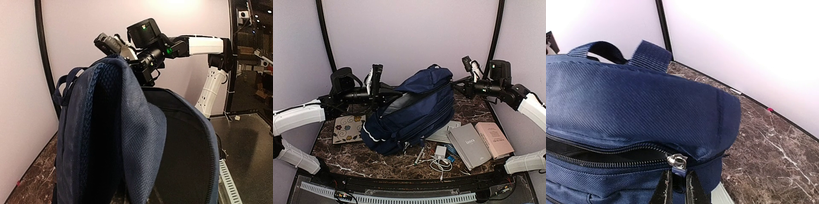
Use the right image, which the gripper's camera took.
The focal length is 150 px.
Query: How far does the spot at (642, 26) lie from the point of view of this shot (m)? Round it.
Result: 0.75 metres
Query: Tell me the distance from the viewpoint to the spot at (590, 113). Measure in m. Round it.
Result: 0.07 metres
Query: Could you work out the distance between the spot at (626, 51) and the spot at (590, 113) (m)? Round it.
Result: 0.79 metres
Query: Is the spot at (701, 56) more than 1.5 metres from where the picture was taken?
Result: no
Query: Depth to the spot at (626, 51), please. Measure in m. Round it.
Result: 0.77 metres
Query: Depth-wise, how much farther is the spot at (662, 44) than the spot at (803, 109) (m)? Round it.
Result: 0.49 metres
